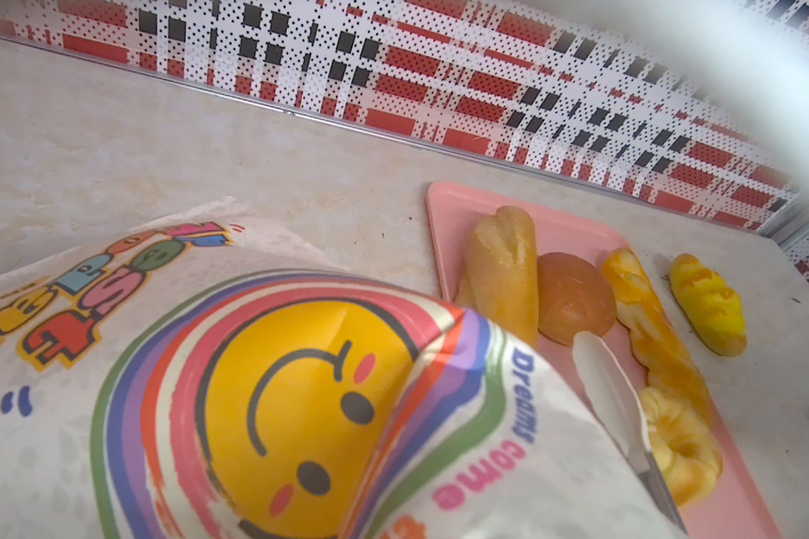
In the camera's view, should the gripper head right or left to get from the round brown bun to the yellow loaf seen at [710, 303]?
right
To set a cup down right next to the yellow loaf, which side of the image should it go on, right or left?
right
